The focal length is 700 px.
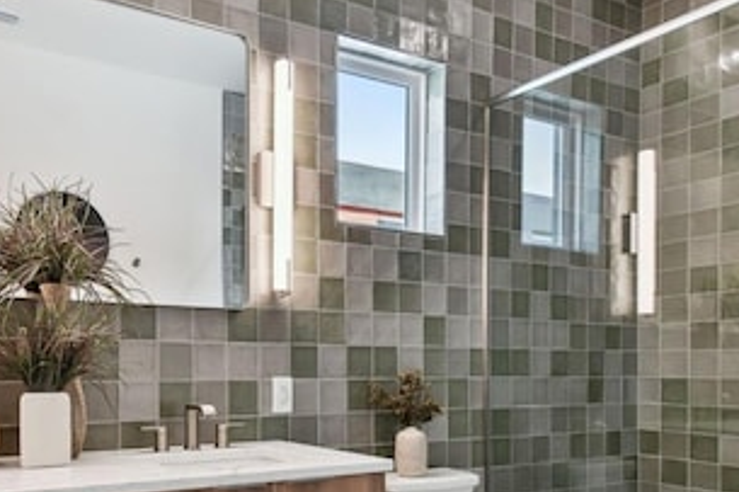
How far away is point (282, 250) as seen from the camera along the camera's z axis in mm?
2197

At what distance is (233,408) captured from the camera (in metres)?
2.06

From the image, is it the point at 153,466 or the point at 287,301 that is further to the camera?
the point at 287,301

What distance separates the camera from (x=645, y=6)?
3.62 metres

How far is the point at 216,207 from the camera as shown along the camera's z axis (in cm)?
211

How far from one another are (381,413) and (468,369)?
0.46 m

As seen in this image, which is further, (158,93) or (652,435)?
(652,435)

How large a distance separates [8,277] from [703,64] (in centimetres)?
239

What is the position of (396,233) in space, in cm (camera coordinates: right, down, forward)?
(7, -3, 256)

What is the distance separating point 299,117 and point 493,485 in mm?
1550

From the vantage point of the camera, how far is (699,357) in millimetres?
2730

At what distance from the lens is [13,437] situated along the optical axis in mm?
1613

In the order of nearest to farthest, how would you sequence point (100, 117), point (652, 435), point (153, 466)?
point (153, 466)
point (100, 117)
point (652, 435)

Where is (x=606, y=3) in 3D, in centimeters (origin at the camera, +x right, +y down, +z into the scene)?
(97, -101, 346)

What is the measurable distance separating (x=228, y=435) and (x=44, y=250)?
0.79 meters

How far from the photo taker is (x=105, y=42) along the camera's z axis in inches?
76.8

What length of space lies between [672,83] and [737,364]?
3.28ft

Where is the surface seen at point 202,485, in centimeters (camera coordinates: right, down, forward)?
(-36, 52, 143)

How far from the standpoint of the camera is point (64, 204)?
180 centimetres

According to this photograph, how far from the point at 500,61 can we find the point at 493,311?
97 centimetres

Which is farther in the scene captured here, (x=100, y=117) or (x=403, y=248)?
(x=403, y=248)

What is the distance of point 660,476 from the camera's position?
281 centimetres

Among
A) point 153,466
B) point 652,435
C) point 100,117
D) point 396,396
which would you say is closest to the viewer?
point 153,466
